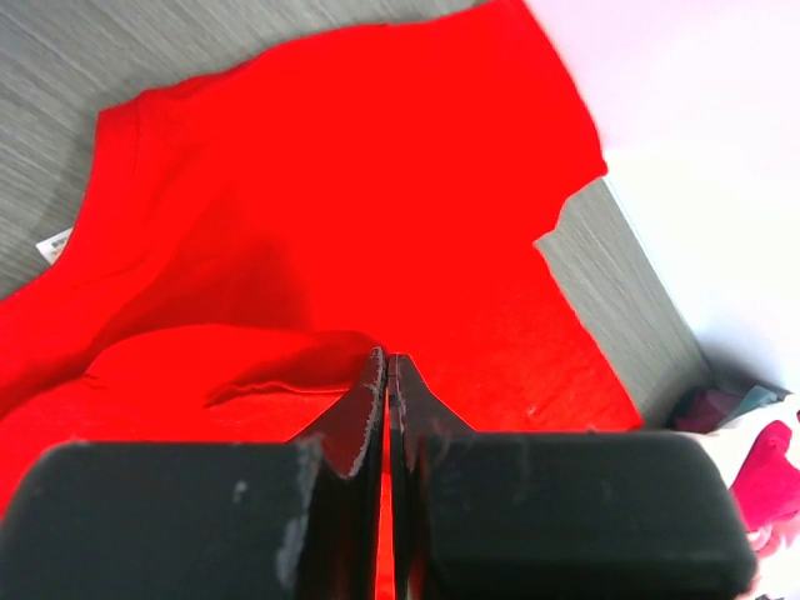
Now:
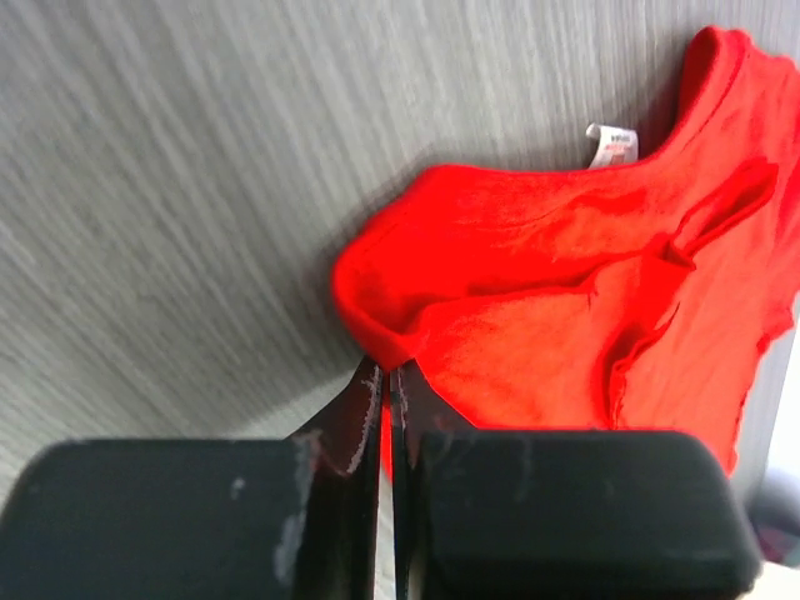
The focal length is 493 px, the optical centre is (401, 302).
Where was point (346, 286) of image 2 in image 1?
out of view
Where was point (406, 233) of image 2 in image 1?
out of view
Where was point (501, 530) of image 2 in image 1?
on the gripper
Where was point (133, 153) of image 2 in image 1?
out of view
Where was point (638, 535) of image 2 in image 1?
on the gripper
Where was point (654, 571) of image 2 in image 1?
on the gripper
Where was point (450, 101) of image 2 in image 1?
out of view
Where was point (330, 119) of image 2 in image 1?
out of view
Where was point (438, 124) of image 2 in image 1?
out of view
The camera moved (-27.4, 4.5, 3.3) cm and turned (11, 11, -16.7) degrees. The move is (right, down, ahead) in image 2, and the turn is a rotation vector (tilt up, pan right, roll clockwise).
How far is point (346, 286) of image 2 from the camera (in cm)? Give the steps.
Match in image 1: out of view, so can't triangulate
Estimated depth ≈ 13.7 cm
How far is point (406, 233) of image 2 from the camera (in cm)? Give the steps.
Match in image 1: out of view, so can't triangulate
Estimated depth ≈ 14.4 cm
